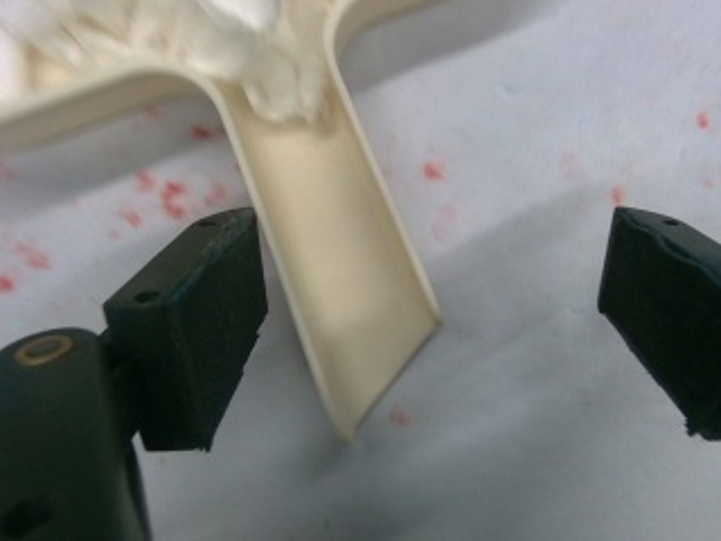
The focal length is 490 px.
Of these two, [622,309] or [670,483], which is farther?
[670,483]

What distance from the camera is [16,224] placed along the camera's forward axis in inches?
4.71

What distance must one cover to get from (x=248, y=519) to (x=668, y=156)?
0.132 m

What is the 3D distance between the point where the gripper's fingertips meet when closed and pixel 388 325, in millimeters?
21

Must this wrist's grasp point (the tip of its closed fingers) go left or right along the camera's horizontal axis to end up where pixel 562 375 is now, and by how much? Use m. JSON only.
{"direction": "right", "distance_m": 0.033}

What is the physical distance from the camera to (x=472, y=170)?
0.379 feet

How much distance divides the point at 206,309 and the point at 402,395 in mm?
54

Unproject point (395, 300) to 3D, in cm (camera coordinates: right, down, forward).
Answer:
(0.8, 0.7, 11.5)

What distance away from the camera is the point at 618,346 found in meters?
0.112

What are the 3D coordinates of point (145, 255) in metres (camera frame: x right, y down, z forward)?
(-0.049, -0.003, 0.118)

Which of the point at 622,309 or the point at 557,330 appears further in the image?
the point at 557,330

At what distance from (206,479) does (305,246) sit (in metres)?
0.058

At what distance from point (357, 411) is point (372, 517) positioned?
2.5 centimetres

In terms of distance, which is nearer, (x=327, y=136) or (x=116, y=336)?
(x=116, y=336)

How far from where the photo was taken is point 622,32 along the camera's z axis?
115 millimetres

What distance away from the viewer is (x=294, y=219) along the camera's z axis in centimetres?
11.7

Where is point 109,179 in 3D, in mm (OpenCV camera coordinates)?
(-58, -21, 119)

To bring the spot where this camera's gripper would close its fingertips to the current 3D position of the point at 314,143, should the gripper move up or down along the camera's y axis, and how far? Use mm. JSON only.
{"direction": "up", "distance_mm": 26}

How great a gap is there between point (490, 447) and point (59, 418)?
0.088 m

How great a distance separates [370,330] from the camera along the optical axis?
0.115 meters

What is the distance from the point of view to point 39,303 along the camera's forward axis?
0.119 meters

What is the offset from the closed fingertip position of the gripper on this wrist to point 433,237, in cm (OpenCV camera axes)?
(0.2, -0.3, 0.9)

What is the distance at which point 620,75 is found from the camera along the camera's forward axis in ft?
0.376

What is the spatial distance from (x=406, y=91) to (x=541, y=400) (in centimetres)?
8.1

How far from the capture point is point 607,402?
11.2cm
